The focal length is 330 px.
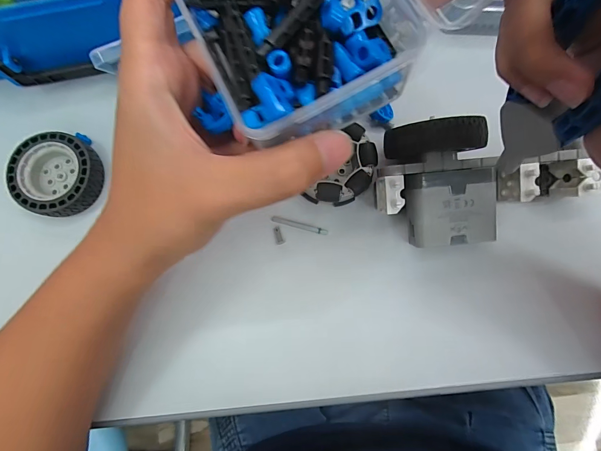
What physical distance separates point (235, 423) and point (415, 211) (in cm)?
32.6

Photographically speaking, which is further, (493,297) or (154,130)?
(493,297)

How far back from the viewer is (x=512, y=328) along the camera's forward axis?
235mm

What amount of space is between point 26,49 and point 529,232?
387 millimetres

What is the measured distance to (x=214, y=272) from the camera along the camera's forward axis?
23.6cm

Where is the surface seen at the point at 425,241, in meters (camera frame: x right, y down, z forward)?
(0.085, 0.011, 0.222)

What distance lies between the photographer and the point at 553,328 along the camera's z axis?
9.21 inches

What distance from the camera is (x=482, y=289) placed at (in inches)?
9.37

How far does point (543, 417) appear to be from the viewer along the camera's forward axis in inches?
13.83

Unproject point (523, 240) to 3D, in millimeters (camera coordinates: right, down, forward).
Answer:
(167, 11, 244)

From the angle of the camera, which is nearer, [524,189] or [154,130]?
[154,130]

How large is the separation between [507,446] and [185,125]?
0.421 m

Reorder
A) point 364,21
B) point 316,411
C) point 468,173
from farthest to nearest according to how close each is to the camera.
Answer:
point 316,411 → point 468,173 → point 364,21

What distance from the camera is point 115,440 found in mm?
467

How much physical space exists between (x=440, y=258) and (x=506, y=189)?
67 millimetres

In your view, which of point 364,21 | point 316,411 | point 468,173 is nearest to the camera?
point 364,21

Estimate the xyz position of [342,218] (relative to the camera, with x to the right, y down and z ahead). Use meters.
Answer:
(0.032, -0.005, 0.245)

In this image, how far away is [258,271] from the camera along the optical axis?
0.239 m

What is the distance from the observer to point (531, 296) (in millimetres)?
238

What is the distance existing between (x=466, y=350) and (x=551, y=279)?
3.27 inches

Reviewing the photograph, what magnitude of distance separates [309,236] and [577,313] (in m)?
0.200

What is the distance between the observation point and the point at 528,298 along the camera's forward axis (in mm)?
238
